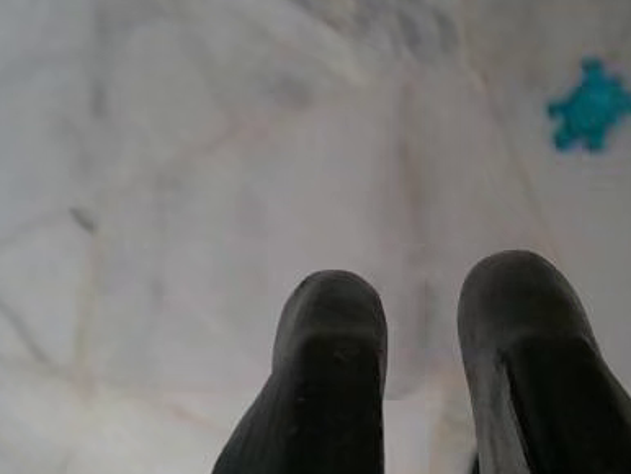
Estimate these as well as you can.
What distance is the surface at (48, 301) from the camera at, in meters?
About 0.734 meters.

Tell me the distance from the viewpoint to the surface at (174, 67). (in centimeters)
About 75.1 centimeters.

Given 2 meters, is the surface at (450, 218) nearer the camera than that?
Yes.

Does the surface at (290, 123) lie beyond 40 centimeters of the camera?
Yes.

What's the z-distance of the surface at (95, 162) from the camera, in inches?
About 29.8 inches.

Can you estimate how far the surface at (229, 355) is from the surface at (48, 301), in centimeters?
About 20.8 centimeters.

